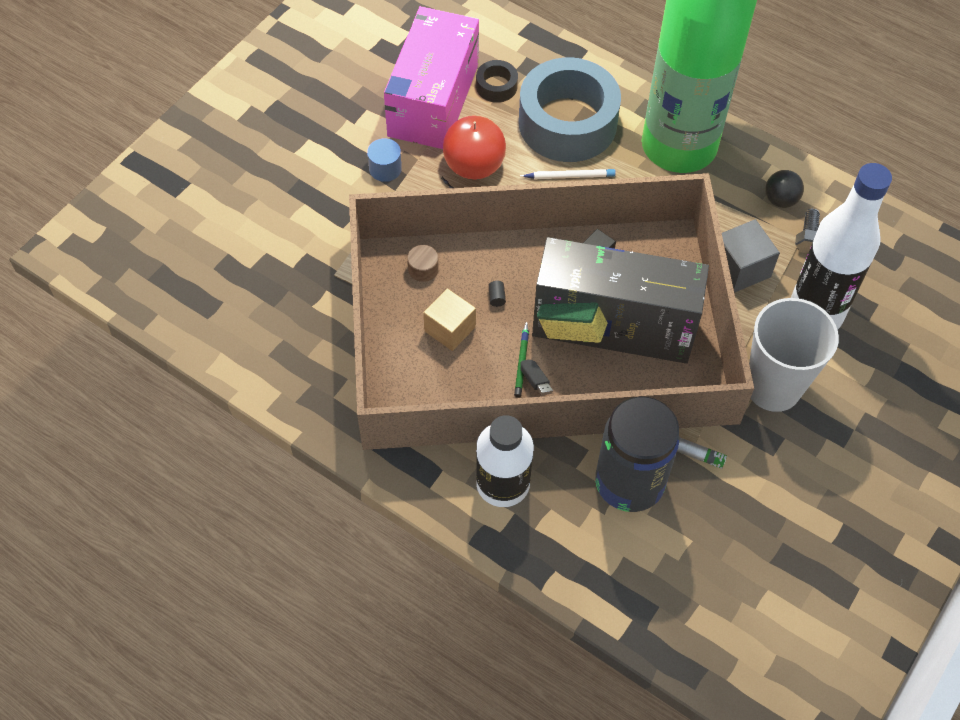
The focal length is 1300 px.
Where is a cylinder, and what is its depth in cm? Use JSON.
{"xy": [384, 160], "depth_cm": 144.2}
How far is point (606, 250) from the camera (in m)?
1.295
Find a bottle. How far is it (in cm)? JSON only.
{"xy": [504, 462], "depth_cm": 119.5}
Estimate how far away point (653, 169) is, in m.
1.478
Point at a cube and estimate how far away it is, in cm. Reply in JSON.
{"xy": [449, 319], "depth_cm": 132.5}
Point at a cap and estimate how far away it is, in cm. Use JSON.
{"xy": [497, 293], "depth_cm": 136.7}
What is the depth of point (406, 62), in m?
1.452
